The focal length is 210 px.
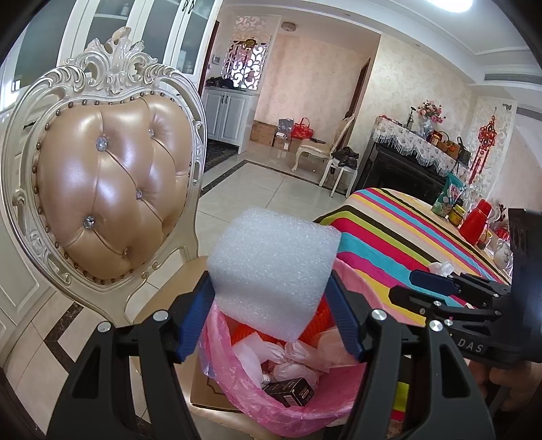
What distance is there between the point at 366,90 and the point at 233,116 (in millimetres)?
1970

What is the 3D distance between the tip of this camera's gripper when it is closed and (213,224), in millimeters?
1538

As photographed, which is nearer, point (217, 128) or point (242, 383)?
point (242, 383)

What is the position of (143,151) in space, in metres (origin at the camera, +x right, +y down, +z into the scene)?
(-0.246, -0.139, 0.334)

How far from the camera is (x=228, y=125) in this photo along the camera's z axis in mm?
2929

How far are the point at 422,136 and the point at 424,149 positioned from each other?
0.525 ft

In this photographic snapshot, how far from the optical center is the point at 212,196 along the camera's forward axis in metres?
1.947

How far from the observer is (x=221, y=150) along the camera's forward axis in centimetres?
308.1

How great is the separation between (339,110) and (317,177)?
1.709 meters

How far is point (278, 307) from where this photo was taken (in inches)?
3.86

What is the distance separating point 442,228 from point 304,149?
2338 millimetres

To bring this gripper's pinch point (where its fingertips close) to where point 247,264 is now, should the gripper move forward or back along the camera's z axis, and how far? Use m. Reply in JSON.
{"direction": "back", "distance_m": 0.031}

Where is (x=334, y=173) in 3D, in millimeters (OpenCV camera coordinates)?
(872, -666, 2685)

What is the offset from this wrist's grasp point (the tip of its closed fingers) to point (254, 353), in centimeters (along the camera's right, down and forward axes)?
(-2.2, 16.1, 13.9)

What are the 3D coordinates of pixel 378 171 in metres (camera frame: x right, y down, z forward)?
(1.306, -0.623, 2.232)

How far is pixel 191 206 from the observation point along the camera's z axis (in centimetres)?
59.6

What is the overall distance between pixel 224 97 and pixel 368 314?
333.4 centimetres

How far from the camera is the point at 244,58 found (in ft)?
8.374

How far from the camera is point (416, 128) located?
2.140 meters

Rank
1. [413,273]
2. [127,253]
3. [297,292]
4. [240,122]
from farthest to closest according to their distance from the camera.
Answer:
1. [240,122]
2. [127,253]
3. [413,273]
4. [297,292]

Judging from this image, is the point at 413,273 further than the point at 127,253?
No

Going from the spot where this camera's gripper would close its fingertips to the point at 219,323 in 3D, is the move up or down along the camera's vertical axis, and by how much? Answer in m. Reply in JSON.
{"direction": "down", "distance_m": 0.066}

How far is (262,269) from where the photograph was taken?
0.321ft

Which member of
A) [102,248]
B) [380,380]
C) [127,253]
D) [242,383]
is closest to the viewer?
[380,380]

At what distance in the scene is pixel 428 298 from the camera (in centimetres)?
12.7

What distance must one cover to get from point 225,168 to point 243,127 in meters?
0.874
